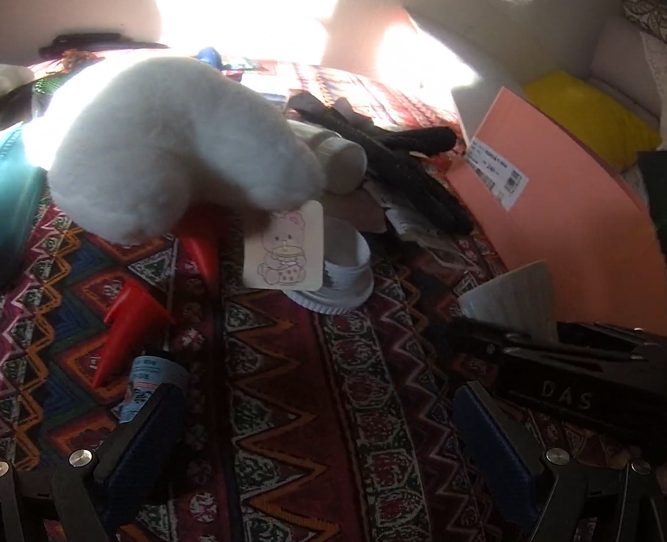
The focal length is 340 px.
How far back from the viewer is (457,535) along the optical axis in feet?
0.37

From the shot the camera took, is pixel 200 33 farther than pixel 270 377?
Yes

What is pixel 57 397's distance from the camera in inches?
3.96

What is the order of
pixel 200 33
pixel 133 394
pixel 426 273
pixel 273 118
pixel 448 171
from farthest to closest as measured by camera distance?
pixel 200 33 → pixel 448 171 → pixel 426 273 → pixel 273 118 → pixel 133 394

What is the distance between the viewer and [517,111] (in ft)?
0.85

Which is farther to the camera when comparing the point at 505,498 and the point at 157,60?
the point at 157,60

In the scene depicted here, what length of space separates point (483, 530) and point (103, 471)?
0.522ft

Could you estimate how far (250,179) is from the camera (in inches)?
5.88

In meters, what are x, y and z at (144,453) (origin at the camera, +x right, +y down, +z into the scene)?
(-0.046, 0.044, 0.065)

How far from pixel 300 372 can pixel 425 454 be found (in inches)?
2.77

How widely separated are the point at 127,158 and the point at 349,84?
0.46 meters

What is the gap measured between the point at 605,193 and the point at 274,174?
22.7 centimetres

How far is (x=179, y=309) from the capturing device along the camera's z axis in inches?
5.87

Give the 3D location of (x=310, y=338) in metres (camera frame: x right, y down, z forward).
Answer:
(-0.011, 0.033, 0.162)

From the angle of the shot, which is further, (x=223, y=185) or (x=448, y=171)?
(x=448, y=171)

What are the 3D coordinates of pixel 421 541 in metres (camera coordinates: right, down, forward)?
(0.039, 0.114, 0.107)

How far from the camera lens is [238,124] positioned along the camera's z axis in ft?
0.48

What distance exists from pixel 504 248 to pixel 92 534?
0.32m

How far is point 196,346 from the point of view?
0.14 meters

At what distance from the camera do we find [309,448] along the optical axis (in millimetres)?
125

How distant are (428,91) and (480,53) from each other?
243 mm

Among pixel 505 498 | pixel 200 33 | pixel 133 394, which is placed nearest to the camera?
pixel 505 498

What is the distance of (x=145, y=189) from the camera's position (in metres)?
0.12
